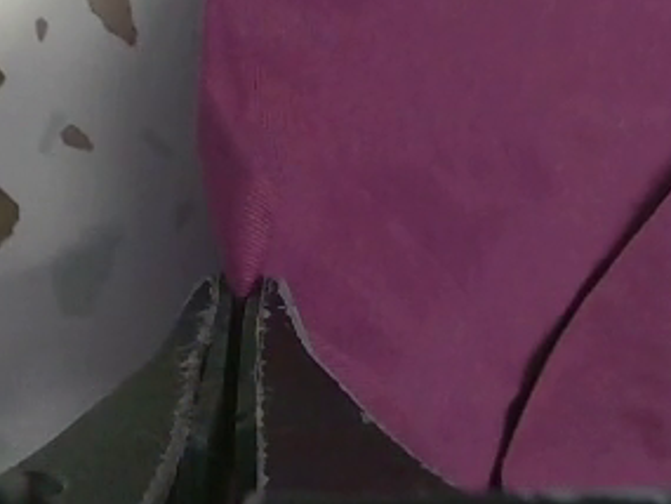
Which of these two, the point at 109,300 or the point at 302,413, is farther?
the point at 109,300

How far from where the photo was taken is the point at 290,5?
238 millimetres

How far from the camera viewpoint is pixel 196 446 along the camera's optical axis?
3.31 inches

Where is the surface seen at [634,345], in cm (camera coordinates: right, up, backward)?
(10.8, -3.3, -34.3)

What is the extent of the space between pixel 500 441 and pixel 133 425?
9.04 inches

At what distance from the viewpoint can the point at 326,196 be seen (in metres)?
0.25

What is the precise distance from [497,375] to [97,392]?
0.459 feet

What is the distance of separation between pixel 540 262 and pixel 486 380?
0.144 feet

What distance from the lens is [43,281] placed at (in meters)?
0.20

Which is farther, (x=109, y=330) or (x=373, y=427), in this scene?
(x=109, y=330)

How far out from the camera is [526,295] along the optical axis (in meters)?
0.31

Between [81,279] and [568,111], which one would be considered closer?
[81,279]

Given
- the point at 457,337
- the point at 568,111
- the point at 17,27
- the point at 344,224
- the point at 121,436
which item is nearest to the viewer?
the point at 121,436

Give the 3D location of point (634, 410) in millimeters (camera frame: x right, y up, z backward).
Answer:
(110, -57, -351)

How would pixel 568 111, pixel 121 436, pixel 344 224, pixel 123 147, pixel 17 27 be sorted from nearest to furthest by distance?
pixel 121 436
pixel 17 27
pixel 123 147
pixel 344 224
pixel 568 111

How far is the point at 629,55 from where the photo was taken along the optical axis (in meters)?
0.32

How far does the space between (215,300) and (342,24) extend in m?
0.14

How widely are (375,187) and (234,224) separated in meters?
0.12

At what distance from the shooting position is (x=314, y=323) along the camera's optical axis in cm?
24.5

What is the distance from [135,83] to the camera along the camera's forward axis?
215 mm

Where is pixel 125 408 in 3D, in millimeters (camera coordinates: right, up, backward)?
(-21, -15, -93)

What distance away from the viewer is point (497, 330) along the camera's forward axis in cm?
29.9
